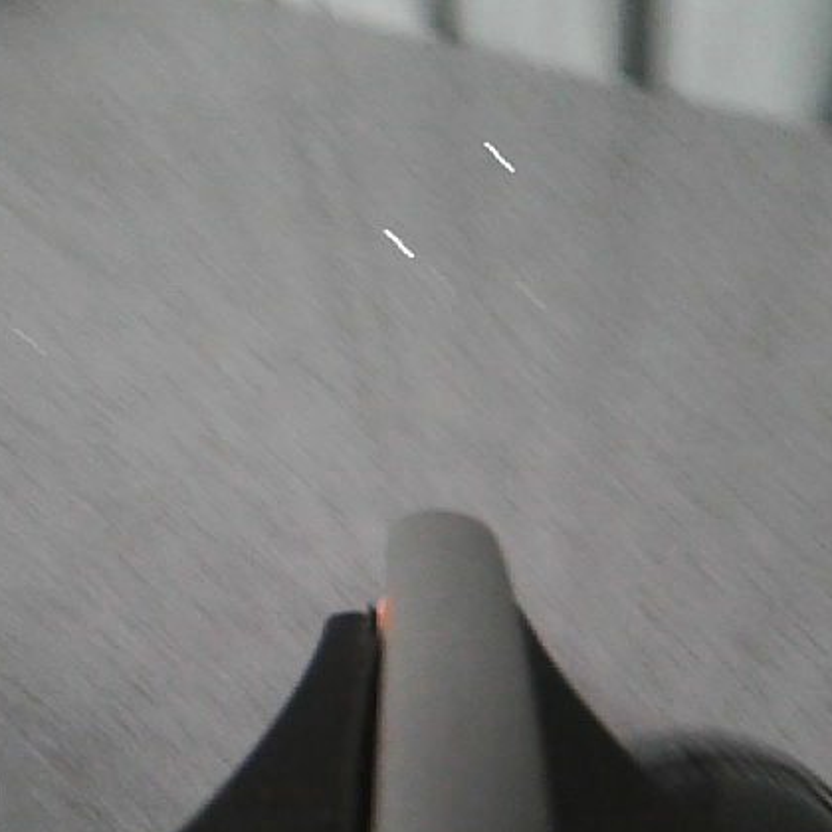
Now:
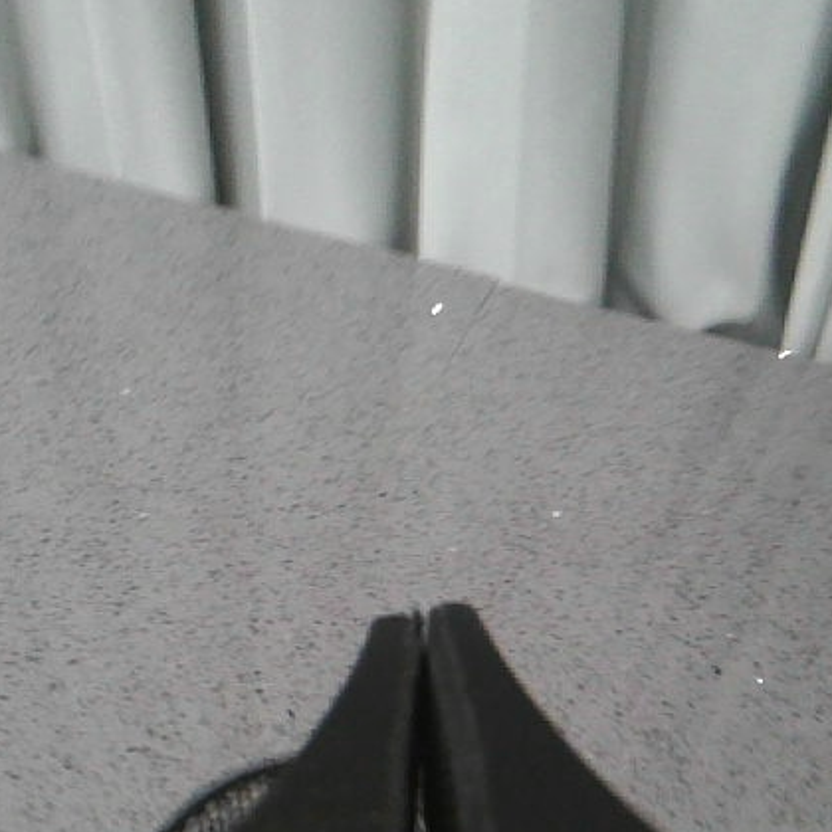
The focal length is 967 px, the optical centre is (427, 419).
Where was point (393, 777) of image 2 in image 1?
on the gripper
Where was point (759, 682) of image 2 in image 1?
out of view
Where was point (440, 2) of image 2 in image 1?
out of view
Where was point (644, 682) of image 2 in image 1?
out of view
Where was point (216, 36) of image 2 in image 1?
out of view
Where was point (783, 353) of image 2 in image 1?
out of view
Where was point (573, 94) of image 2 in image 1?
out of view
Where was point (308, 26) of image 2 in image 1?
out of view
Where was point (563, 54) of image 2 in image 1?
out of view
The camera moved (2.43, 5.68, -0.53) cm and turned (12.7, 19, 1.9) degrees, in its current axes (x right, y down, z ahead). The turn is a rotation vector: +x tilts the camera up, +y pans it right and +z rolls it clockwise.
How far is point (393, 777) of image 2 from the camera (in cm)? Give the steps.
In image 1: it moves with the camera, so can't triangulate
Depth by eye: about 7.7 cm
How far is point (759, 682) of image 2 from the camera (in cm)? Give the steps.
In image 1: out of view, so can't triangulate
Depth by eye: about 41.3 cm
